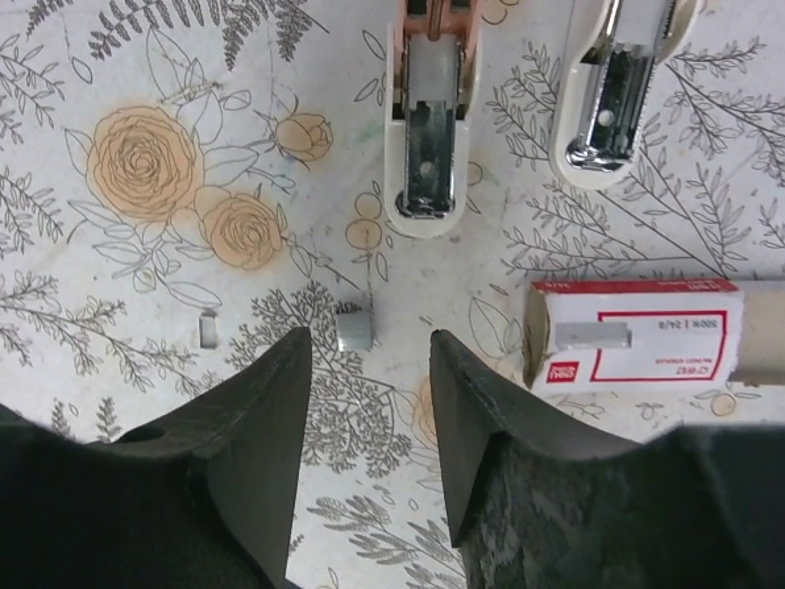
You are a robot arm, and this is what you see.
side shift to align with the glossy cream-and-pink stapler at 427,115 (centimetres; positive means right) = +1.7
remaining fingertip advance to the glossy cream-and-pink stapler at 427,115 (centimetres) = 5.7
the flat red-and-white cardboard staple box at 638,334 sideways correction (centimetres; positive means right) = +8.8
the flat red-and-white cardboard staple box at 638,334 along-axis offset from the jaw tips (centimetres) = 1.3
